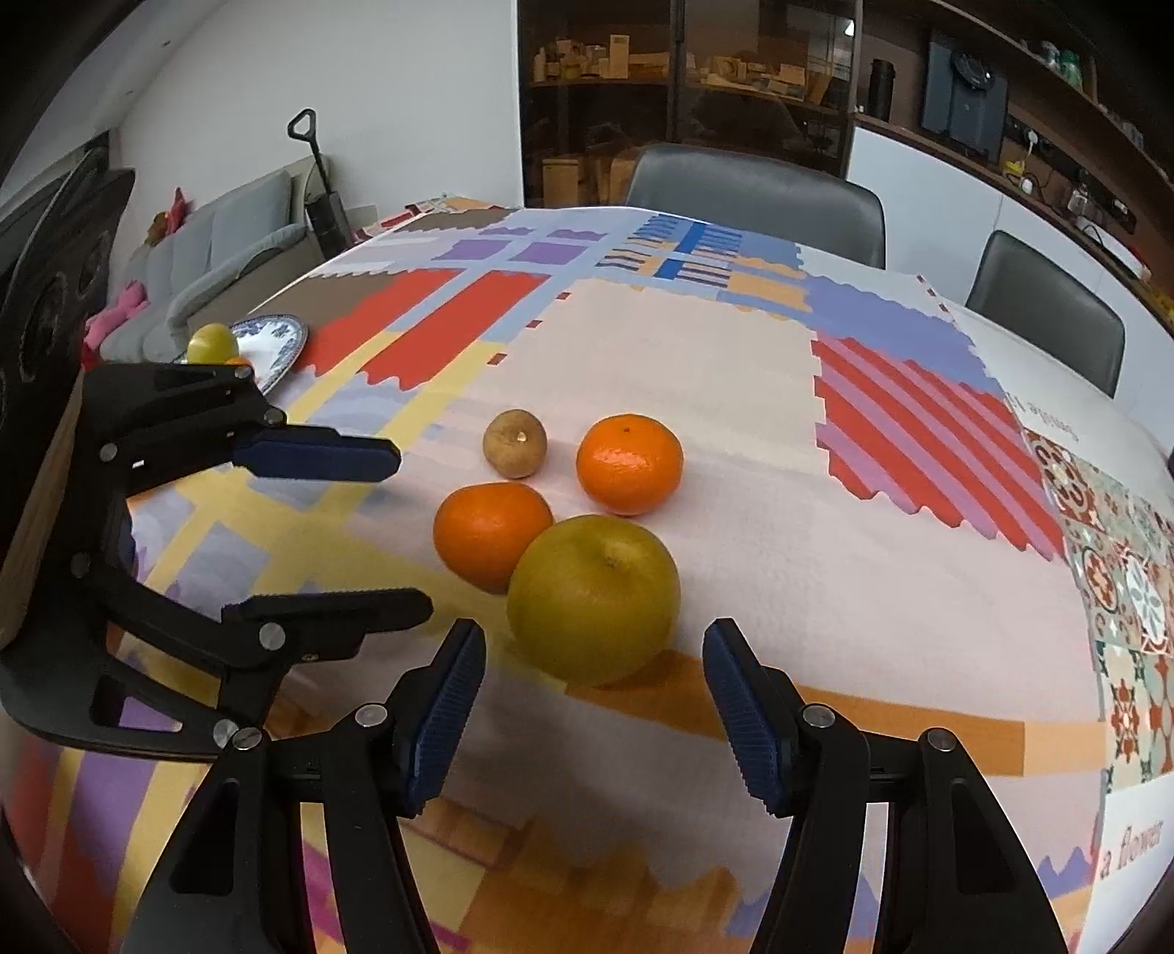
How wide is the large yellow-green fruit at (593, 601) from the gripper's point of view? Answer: 0.044 m
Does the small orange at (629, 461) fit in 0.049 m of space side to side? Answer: yes
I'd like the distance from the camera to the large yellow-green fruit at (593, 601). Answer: 0.106 m
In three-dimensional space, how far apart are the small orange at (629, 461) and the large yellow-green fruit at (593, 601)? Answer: 0.064 m
